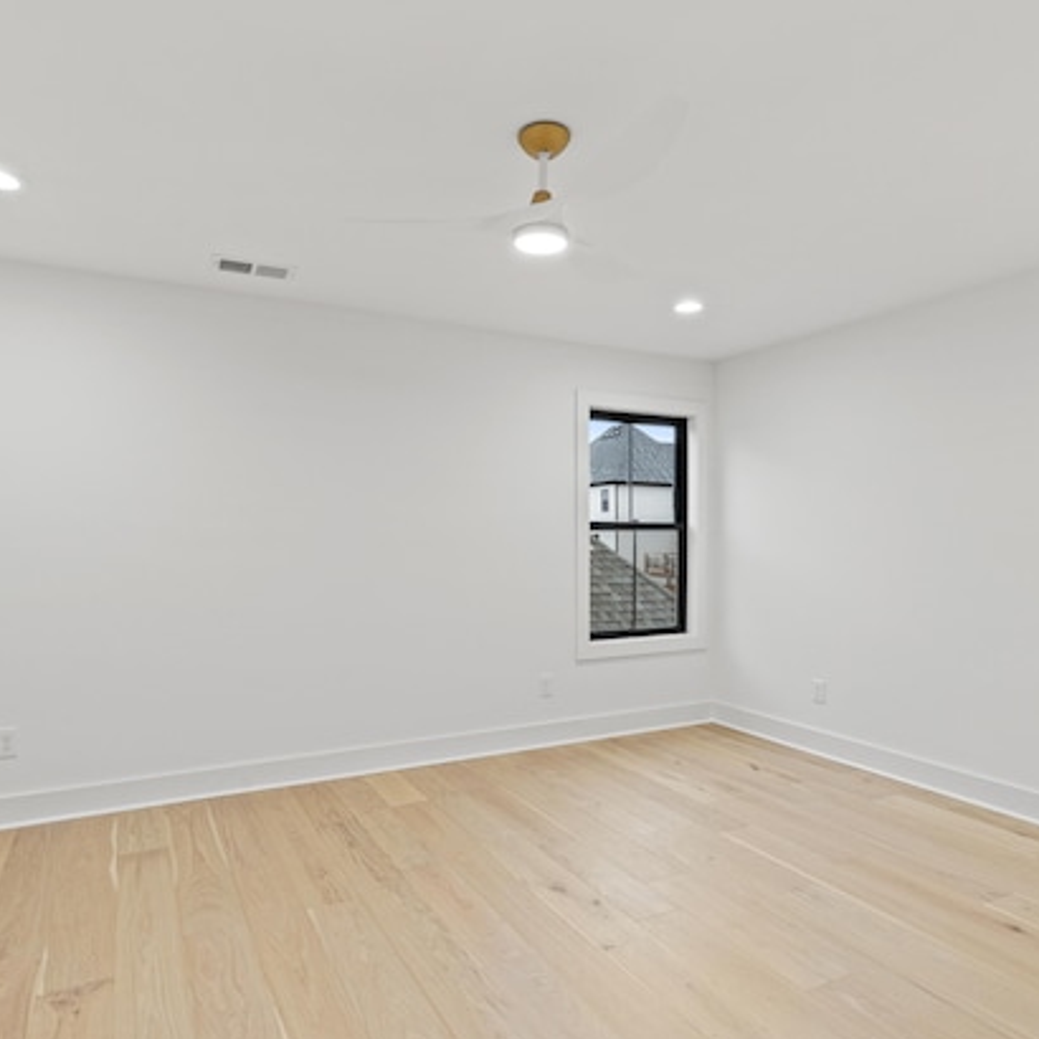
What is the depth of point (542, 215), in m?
1.991
